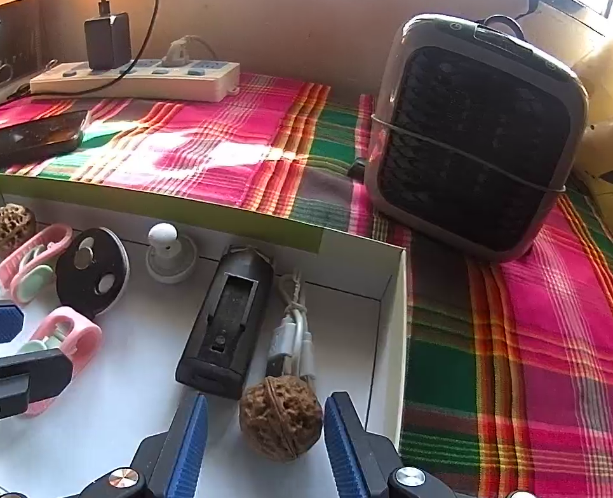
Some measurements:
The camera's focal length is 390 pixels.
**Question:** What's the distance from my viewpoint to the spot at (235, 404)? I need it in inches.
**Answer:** Around 5.5 in.

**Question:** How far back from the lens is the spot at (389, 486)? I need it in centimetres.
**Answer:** I'd say 7.2 cm.

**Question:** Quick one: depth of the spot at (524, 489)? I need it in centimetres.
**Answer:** I'd estimate 12.6 cm.

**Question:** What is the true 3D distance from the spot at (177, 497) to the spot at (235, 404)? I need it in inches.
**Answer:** Roughly 2.9 in in a straight line.

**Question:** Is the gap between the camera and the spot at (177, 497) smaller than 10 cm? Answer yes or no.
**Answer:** yes

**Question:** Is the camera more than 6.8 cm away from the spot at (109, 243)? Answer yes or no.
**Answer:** yes

